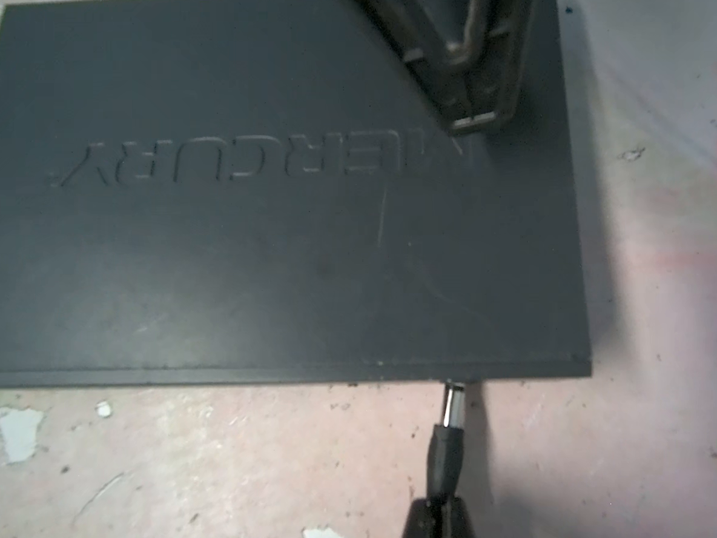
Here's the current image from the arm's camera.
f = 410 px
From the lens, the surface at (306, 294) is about 10.6 centimeters away.
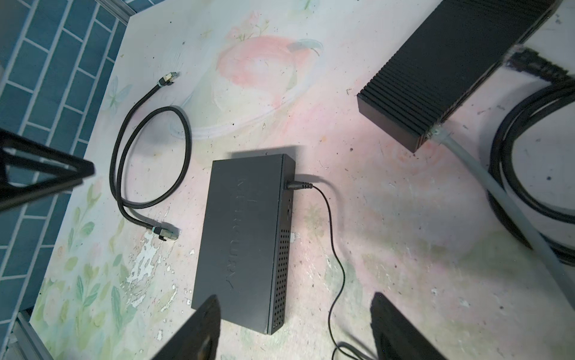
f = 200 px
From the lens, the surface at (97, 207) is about 40.4 centimeters away.
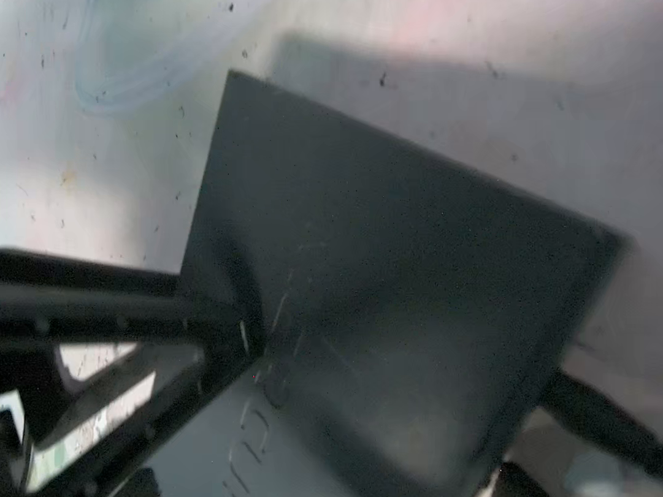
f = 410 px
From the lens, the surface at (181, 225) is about 17.8 centimeters away.
